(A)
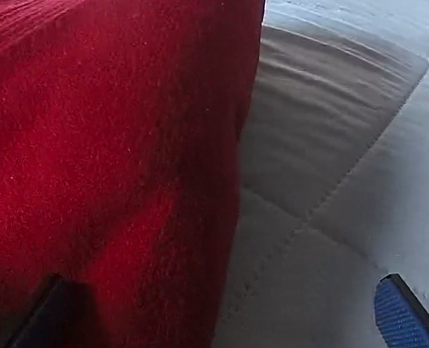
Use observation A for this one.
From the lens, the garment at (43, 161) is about 0.12 meters away.
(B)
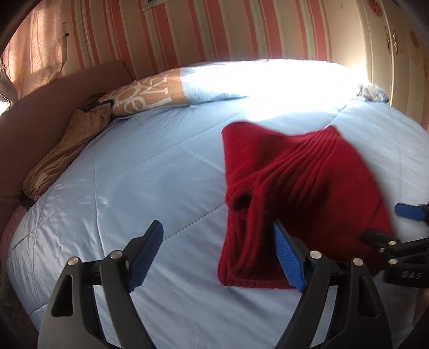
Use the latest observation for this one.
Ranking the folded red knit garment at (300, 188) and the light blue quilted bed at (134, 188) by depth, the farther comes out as the light blue quilted bed.
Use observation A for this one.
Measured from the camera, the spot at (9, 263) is 0.11 meters away.
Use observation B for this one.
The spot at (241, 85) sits 0.66 meters from the camera.
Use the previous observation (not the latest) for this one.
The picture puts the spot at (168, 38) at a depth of 0.14 meters.
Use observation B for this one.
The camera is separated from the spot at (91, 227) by 0.23 meters.
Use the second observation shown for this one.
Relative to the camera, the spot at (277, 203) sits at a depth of 0.13 meters.
